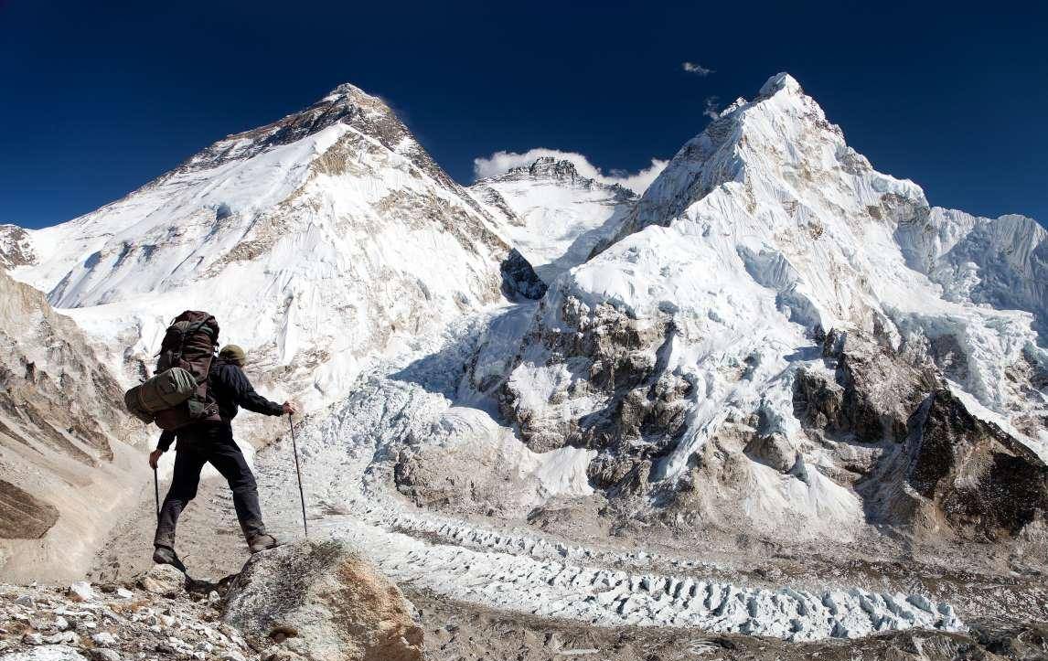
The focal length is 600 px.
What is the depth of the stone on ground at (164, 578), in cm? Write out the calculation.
Edge pixels: (137, 579), (185, 587)
Actual span ~ 39.6 cm
Span in pixels = sqrt((185 - 137)**2 + (587 - 579)**2) = 49 px
Distance = focal length * actual span / span in pixels = 600 * 39.6 / 49 = 484.9 cm
